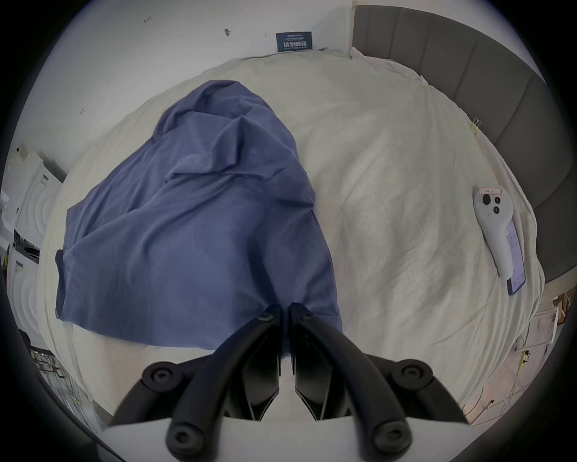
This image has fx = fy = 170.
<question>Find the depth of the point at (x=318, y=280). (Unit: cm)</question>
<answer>12.8cm</answer>
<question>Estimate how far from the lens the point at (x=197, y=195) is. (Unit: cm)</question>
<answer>14.9cm</answer>
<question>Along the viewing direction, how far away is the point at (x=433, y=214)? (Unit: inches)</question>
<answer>5.5in</answer>
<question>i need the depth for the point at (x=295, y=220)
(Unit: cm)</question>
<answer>14.0cm</answer>
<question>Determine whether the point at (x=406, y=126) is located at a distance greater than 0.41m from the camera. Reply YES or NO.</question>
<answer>NO</answer>
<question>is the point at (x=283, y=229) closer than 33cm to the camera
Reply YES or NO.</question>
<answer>YES</answer>
